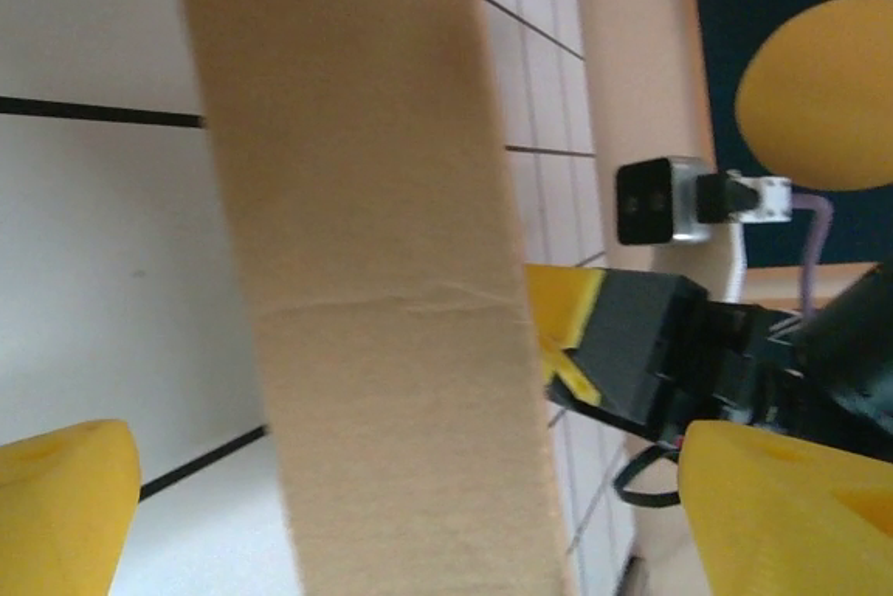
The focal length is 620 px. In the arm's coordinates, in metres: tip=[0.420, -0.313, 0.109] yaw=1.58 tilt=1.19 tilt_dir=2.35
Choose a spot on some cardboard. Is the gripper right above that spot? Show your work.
Cardboard: pixel (343, 64)
Where the gripper would land: (41, 424)
Offset right in the picture ≈ 0.004 m
Offset up in the picture ≈ 0.070 m
Picture right, in the arm's axes = (cos(yaw), sin(yaw)) = (cos(1.58), sin(1.58)) = (-0.009, 1.000)
Picture up, in the arm's axes = (-sin(yaw), cos(yaw)) = (-1.000, -0.009)
Move = offset right * picture right + offset up * picture up = 0.004 * (-0.009, 1.000) + 0.070 * (-1.000, -0.009) = (-0.070, 0.003) m
Target = tip + move = (0.420, -0.313) + (-0.070, 0.003) = (0.350, -0.310) m
Length of the move = sqrt((-0.070)^2 + 0.003^2) = 0.070 m
Lined up (within 0.02 m)? 0.070 >= 0.02, so no
